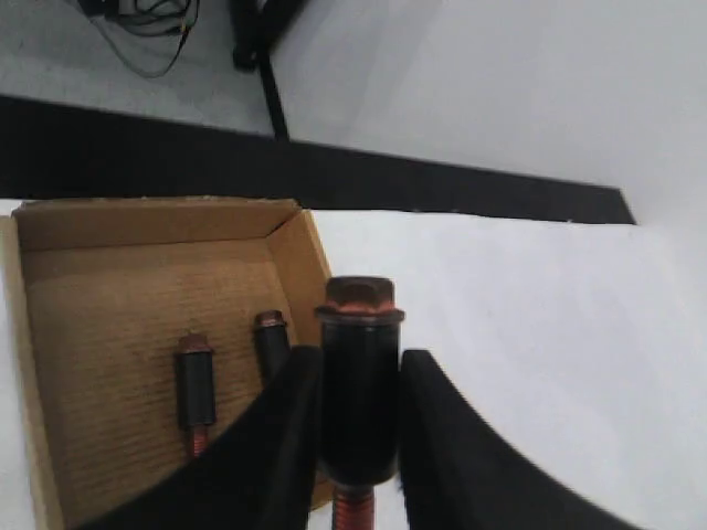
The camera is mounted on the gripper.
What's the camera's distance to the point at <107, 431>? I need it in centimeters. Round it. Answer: 25
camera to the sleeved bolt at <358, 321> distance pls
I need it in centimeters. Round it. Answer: 11
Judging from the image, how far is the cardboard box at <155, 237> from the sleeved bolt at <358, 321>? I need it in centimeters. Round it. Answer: 21
